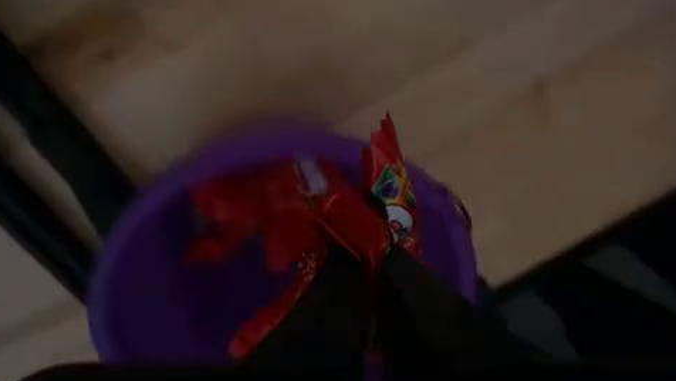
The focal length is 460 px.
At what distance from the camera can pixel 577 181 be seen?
0.365m

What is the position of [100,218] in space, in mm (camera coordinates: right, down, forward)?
(-151, 18, 288)

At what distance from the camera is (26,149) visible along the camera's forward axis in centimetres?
27.3

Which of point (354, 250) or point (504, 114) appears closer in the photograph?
point (354, 250)

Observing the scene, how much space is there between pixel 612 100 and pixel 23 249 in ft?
1.393

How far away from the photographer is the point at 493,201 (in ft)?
1.180

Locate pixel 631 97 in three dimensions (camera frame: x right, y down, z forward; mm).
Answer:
(216, -69, 340)

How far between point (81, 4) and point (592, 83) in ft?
1.105

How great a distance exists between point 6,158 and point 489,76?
31.2 cm

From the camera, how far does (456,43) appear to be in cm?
29.9

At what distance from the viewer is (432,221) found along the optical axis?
0.648 ft

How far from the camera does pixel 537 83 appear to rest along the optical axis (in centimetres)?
32.2

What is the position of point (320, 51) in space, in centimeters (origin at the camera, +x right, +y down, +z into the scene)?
(-1.1, -8.7, 28.7)

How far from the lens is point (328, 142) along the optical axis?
0.169 metres

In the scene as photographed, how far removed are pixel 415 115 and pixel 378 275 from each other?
244 millimetres

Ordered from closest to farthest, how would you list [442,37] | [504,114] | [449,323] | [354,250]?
[449,323] → [354,250] → [442,37] → [504,114]

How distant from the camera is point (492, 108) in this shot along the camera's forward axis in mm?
325

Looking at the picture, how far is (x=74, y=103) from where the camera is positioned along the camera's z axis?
274mm

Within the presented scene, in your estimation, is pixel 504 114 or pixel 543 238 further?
pixel 543 238

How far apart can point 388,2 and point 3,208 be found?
26.8 centimetres

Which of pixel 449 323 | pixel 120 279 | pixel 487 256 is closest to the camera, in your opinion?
pixel 449 323

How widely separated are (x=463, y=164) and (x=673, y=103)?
168 mm

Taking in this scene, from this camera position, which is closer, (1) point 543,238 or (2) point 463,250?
(2) point 463,250
